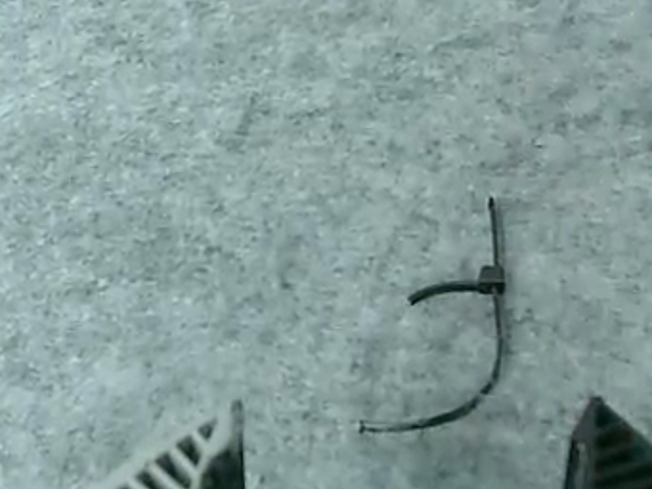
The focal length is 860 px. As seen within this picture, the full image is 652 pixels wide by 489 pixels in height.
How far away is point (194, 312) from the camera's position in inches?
8.21

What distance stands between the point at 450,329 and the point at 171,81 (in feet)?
0.358

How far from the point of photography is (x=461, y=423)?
185 mm

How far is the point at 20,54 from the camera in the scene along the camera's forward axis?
0.260 m

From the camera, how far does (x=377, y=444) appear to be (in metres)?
0.185

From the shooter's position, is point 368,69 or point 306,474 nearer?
point 306,474

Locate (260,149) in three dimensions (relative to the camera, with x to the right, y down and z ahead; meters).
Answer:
(-0.017, -0.025, 0.229)

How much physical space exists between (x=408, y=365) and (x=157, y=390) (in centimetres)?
5.8

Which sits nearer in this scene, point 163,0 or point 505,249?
point 505,249

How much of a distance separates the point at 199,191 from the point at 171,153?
16 mm

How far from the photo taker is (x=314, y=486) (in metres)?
0.183

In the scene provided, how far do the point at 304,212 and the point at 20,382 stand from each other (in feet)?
0.264

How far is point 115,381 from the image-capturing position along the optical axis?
7.98 inches

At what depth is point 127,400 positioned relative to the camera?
200 millimetres

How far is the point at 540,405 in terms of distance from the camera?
18.5 cm

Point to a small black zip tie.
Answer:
(492, 279)

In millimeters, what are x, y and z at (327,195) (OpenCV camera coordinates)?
(0, -12, 218)
